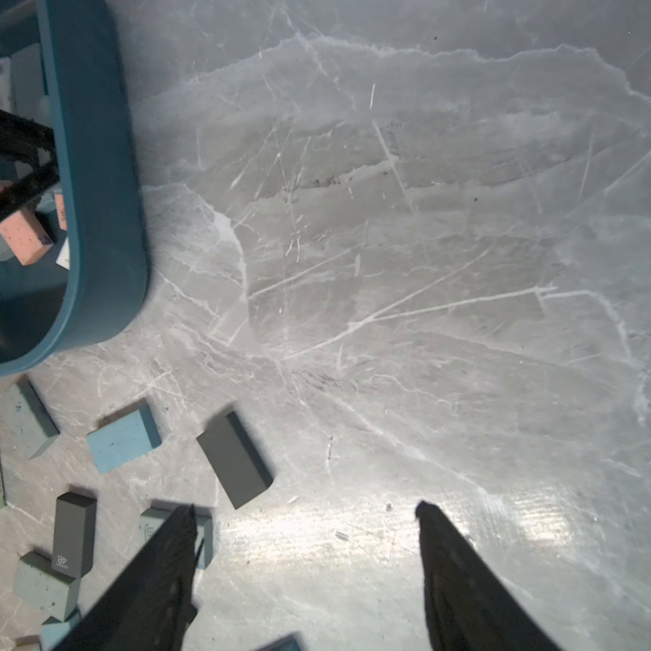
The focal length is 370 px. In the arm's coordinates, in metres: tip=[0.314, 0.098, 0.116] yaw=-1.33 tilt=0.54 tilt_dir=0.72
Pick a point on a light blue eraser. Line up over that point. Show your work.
Light blue eraser: pixel (128, 437)
Spot straight below the gripper: (362, 421)
Error right in the image: about -0.141 m
Error up in the image: about -0.016 m
Image right, in the arm's axes = (cos(yaw), sin(yaw)) = (cos(-1.33), sin(-1.33)) = (0.238, -0.971)
Image up, in the arm's axes = (-sin(yaw), cos(yaw)) = (0.971, 0.238)
Move = error right * image right + error up * image up = -0.141 * (0.238, -0.971) + (-0.016) * (0.971, 0.238) = (-0.049, 0.133) m
Target = tip + move = (0.314, 0.098) + (-0.049, 0.133) = (0.265, 0.231) m
Distance to move = sqrt((-0.049)^2 + 0.133^2) = 0.142 m
Already lined up (within 0.02 m)? 0.142 >= 0.02, so no
